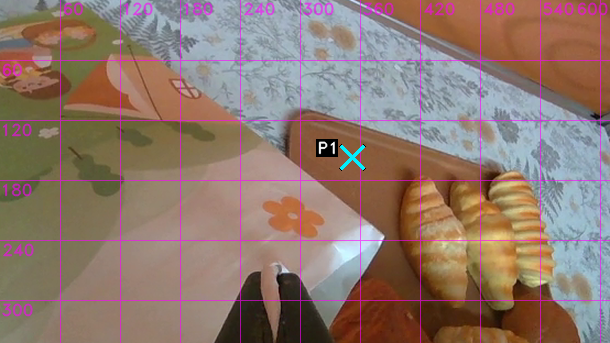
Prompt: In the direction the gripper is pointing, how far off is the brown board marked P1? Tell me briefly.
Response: Something like 0.364 m.

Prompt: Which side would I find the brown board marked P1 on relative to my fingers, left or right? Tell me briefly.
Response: Right!

